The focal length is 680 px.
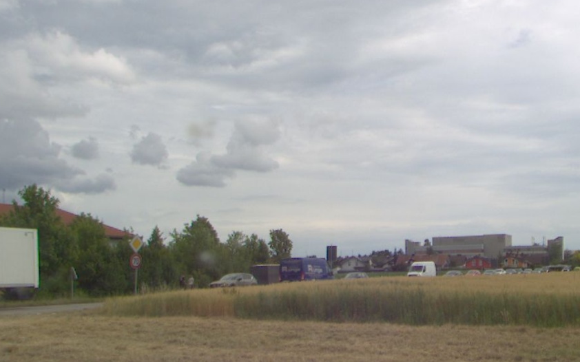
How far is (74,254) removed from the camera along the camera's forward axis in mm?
53121

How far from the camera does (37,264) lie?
36.6 meters

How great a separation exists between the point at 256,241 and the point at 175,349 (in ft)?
200

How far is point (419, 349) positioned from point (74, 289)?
43095 mm

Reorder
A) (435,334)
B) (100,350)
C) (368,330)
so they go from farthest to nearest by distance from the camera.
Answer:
1. (368,330)
2. (435,334)
3. (100,350)

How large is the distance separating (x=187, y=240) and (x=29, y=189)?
17.2 meters

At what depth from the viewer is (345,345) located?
1404 centimetres

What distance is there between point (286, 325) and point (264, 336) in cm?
283

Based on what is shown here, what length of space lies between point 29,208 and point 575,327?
4336cm

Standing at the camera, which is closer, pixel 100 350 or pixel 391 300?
pixel 100 350

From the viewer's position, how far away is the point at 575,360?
11551mm

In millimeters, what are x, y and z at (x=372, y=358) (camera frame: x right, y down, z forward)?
(1490, 3094, 11945)

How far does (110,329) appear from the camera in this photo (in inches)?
746

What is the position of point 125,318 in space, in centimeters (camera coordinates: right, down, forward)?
(-529, 430, 2231)

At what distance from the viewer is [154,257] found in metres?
59.6

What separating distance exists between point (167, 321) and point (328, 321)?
492 cm

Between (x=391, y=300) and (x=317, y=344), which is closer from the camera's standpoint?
(x=317, y=344)

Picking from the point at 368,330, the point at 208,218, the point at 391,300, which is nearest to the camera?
the point at 368,330

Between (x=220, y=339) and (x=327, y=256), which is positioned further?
(x=327, y=256)

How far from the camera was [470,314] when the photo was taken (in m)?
19.0

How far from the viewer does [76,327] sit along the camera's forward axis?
19.3m

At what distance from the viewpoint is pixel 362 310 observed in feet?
68.7

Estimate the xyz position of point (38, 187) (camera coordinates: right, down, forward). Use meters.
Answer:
(-18.11, 0.63, 51.98)
